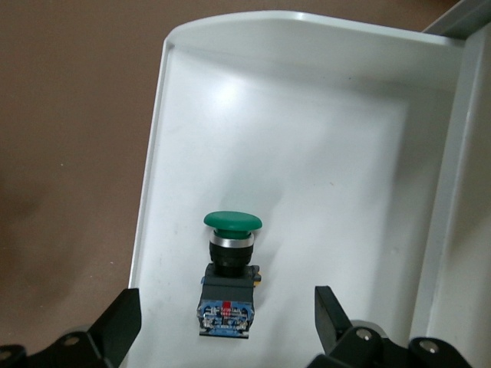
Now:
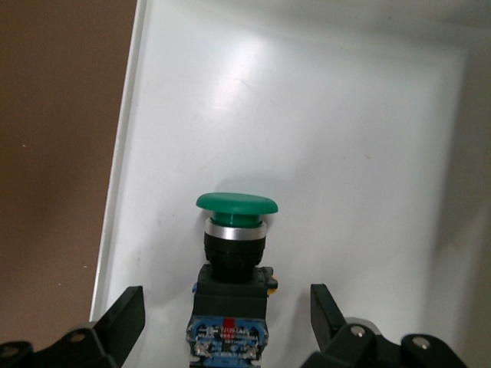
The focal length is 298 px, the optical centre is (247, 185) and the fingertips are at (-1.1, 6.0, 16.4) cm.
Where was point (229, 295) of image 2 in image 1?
[227, 285]
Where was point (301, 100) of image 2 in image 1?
[282, 141]
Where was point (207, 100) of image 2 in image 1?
[211, 141]
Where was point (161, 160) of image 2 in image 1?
[177, 186]
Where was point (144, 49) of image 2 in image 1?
[164, 102]
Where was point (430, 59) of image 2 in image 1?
[380, 109]
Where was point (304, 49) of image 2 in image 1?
[285, 102]
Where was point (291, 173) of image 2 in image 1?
[275, 195]
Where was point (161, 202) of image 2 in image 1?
[177, 217]
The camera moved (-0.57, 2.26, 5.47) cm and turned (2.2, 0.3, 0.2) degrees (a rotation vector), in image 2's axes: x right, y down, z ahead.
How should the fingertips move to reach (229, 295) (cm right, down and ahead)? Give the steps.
In image 1: (227, 285)
Lens distortion: small
With the camera's turn undone = (227, 285) rotated by (-2.2, -0.3, -0.2) degrees = (226, 298)
Parallax in x = 226 - 229 = -3 px, too small to triangulate
Depth ≈ 12.9 cm
Right of the camera = (x - centre x) × depth / focal length = (229 - 247) × 12.9 / 298 = -0.8 cm
Down from the camera = (y - centre y) × depth / focal length = (295 - 185) × 12.9 / 298 = 4.8 cm
Offset = (right, down, depth) - fingertips = (-0.8, 4.8, 12.9) - (-1.1, 6.0, 16.4) = (0.3, -1.2, -3.5) cm
Would closing now pinch that exact spot? maybe
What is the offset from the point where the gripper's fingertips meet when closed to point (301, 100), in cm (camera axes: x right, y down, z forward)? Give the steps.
In image 1: (282, 141)
Lens distortion: small
With the camera's turn undone = (282, 141) rotated by (-2.2, -0.3, -0.2) degrees = (280, 153)
Parallax in y = 153 - 100 = 53 px
Pixels from centre = 153 - 185 = -32 px
Depth = (focal length × move down - pixels from centre × move ahead) / parallax = (298 × 2.26 - (-32) × 5.47) / 53 = (673.48 - (-175.04)) / 53 = 848.52 / 53 = 16.0 cm
Right of the camera = (x - centre x) × depth / focal length = (301 - 247) × 16.0 / 298 = 2.9 cm
Down from the camera = (y - centre y) × depth / focal length = (100 - 185) × 16.0 / 298 = -4.6 cm
Offset = (right, down, depth) - fingertips = (2.9, -4.6, 16.0) - (-1.1, 6.0, 16.4) = (4.0, -10.6, -0.4) cm
Would closing now pinch that exact spot? no
